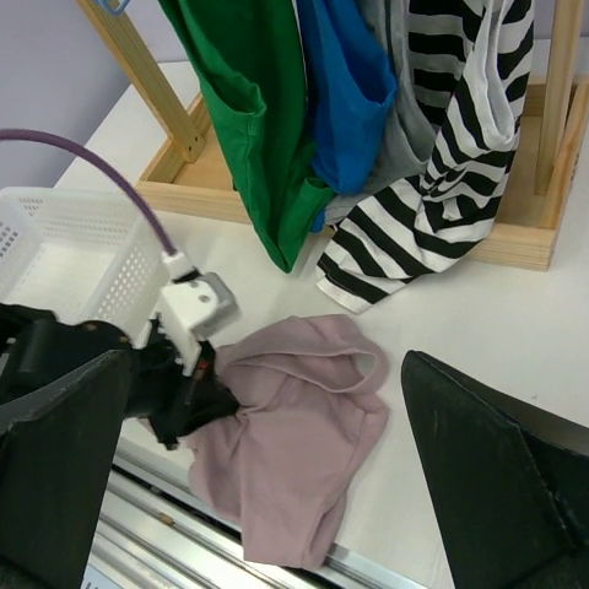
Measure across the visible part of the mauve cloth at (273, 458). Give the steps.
Actual size ≈ 23.6 cm
Opposite edges: (243, 538), (330, 315)
Apparent size = √((330 - 243)² + (538 - 315)²) = 239 px
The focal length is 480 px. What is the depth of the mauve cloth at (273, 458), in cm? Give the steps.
Depth = focal length · actual size / apparent size = 480 · 23.6 / 239 = 47.4 cm
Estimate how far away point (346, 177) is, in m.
0.504
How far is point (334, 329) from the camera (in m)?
0.510
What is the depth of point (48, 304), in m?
0.743
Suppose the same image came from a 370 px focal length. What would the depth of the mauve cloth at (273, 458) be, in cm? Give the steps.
Depth = focal length · actual size / apparent size = 370 · 23.6 / 239 = 36.5 cm
